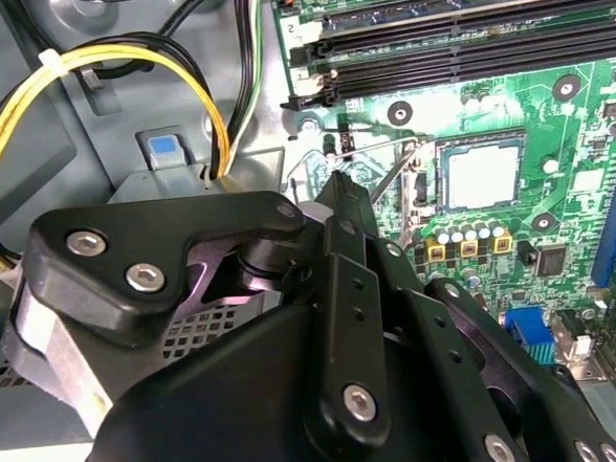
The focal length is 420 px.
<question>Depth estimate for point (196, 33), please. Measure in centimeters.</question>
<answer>Looks like 18.5 centimeters.</answer>
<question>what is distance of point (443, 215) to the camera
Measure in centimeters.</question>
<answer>Point (443, 215) sits about 22.4 centimeters away.</answer>
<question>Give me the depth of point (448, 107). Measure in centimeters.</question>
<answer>Roughly 19.2 centimeters from the viewpoint.</answer>
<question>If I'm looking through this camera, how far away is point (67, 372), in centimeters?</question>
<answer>Approximately 7.3 centimeters.</answer>
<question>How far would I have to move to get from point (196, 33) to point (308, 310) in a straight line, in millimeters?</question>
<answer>Roughly 152 millimeters.</answer>
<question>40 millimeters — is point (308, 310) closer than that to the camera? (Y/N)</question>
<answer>N</answer>
